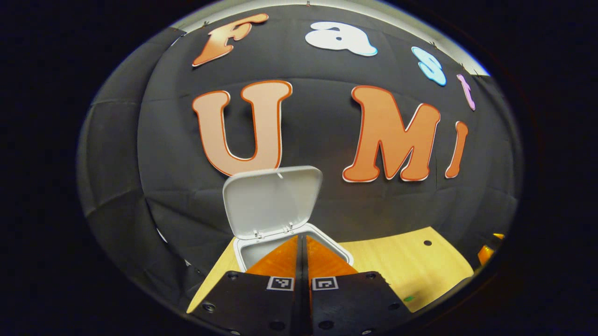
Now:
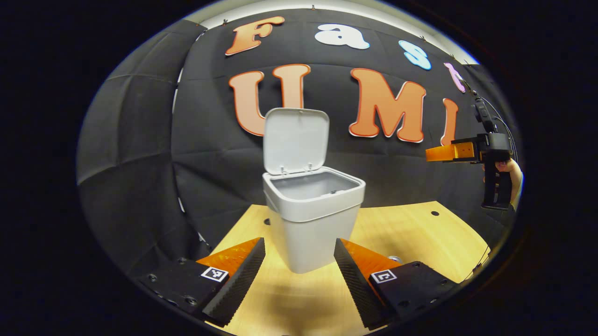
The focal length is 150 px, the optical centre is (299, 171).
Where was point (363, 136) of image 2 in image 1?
[359, 181]
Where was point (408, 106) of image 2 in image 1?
[418, 138]
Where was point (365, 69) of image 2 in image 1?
[371, 87]
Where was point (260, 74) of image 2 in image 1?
[227, 96]
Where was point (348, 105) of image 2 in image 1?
[344, 140]
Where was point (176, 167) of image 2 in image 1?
[150, 202]
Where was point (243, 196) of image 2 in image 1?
[223, 230]
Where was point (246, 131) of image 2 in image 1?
[216, 169]
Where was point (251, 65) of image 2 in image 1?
[219, 80]
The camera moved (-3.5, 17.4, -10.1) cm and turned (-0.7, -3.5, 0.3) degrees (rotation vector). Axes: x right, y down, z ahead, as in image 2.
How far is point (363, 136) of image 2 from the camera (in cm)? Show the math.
In image 1: (359, 181)
Lens distortion: too large to triangulate
Estimated depth ≈ 52.1 cm
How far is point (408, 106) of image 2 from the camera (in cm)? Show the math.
In image 1: (418, 138)
Lens distortion: too large to triangulate
Estimated depth ≈ 43.7 cm
